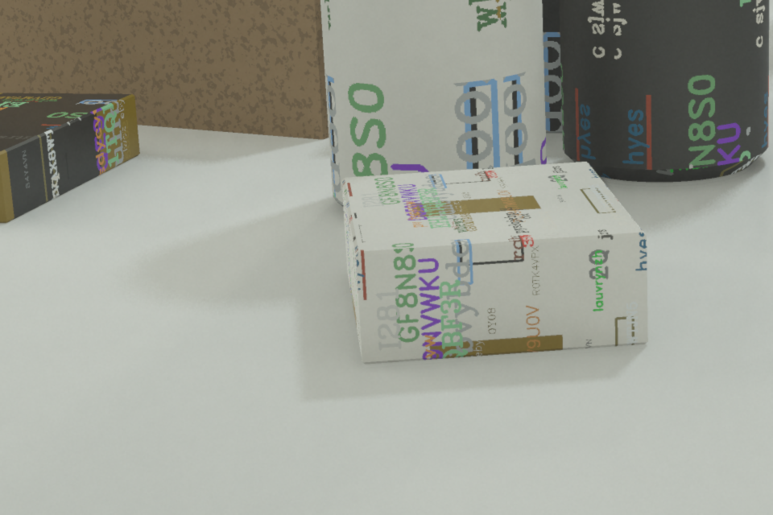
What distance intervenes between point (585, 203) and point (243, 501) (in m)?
0.151

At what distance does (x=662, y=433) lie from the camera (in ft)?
1.312

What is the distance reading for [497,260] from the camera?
45.0cm

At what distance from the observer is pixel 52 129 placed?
0.646 m

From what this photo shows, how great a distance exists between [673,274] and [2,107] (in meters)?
0.298

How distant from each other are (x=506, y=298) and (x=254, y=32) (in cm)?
30.7

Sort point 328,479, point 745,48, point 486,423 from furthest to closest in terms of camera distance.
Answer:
point 745,48 → point 486,423 → point 328,479

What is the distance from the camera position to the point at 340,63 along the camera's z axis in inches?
23.00

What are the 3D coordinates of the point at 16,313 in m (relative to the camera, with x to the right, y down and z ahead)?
(-0.107, 0.016, 0.515)

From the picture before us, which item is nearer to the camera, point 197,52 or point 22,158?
point 22,158

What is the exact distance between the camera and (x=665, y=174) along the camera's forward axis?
62.0cm

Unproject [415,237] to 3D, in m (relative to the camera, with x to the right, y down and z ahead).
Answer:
(0.008, -0.005, 0.457)

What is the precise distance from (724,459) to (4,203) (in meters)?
0.315

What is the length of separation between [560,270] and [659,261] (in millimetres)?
88

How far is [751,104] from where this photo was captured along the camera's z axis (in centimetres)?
62.2

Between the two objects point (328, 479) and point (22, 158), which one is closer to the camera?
point (328, 479)

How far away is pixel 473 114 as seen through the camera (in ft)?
1.882

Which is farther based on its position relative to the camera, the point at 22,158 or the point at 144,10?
the point at 144,10

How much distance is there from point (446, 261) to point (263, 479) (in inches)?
3.50

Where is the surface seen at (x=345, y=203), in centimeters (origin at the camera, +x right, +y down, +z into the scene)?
(-1.1, -1.5, 50.3)

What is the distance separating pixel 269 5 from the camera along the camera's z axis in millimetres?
722

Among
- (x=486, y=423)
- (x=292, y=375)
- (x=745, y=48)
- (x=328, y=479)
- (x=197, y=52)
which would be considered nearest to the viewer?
(x=328, y=479)

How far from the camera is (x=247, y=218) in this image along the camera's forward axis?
60.7cm
